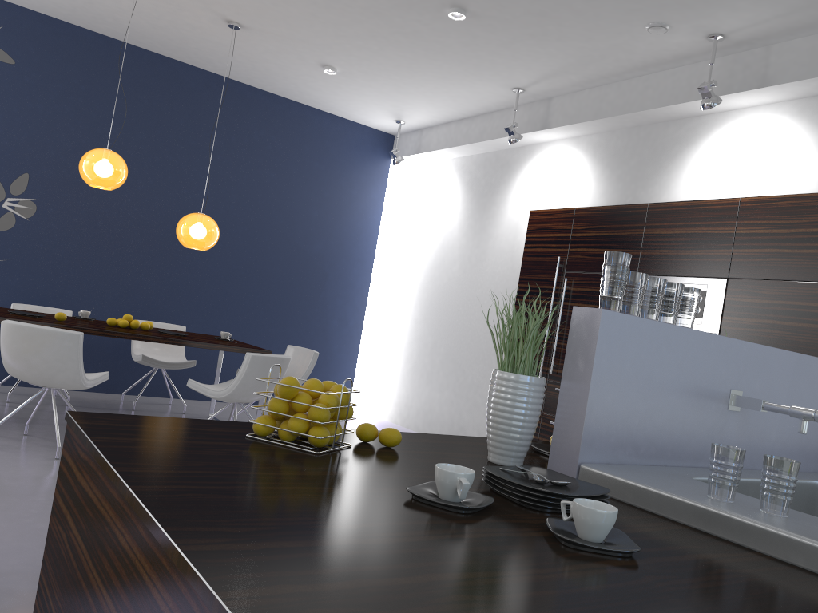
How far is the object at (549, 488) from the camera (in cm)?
152.7
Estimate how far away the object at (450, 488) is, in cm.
137.0
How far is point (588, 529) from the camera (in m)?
1.212
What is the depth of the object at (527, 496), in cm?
152.7
